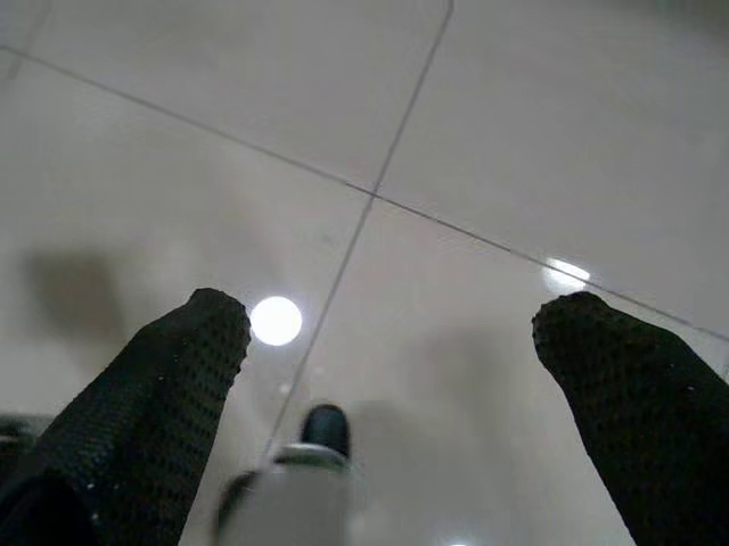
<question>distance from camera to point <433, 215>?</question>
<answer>About 25.3 in from the camera.</answer>
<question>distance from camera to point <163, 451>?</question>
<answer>About 2.6 in from the camera.</answer>
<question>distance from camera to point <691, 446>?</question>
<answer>About 2.5 in from the camera.</answer>
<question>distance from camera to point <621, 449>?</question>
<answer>About 2.9 in from the camera.</answer>
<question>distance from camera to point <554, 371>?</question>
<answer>About 3.8 in from the camera.</answer>
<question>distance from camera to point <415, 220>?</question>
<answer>About 25.2 in from the camera.</answer>
